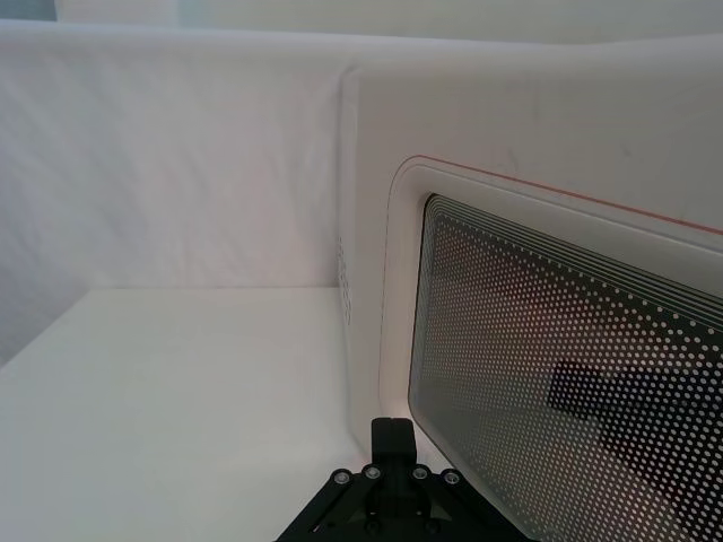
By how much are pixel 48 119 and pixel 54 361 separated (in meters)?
0.26

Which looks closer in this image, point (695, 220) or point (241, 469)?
point (695, 220)

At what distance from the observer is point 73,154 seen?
0.49 metres

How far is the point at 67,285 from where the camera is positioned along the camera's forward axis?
54.8 centimetres

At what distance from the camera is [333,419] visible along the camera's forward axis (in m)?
0.37

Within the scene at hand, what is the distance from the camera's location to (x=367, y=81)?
0.709ft

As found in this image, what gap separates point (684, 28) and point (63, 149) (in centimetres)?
80.2

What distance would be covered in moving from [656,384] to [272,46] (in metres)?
0.47

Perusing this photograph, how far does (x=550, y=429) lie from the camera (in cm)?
15.8

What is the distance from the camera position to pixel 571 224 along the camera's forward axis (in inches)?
5.13

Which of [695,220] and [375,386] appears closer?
[695,220]

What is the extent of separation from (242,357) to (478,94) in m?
0.35

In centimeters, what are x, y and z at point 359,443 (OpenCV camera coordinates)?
(-0.4, 12.4, 32.1)

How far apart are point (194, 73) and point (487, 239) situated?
41.8cm

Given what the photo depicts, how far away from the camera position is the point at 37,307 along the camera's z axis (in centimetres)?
55.7

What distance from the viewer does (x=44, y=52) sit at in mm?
446

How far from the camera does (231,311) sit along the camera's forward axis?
514 millimetres

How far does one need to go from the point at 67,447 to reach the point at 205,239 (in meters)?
0.28

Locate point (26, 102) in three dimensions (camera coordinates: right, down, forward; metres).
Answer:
(-0.354, -0.177, 0.463)

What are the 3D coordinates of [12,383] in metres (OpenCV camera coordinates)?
(-0.303, 0.097, 0.382)

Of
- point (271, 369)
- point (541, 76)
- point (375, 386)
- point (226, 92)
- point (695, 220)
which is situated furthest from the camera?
point (226, 92)

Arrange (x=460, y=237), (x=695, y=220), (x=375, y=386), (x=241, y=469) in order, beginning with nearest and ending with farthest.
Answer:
(x=695, y=220) → (x=460, y=237) → (x=375, y=386) → (x=241, y=469)

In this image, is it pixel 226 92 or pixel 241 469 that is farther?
pixel 226 92
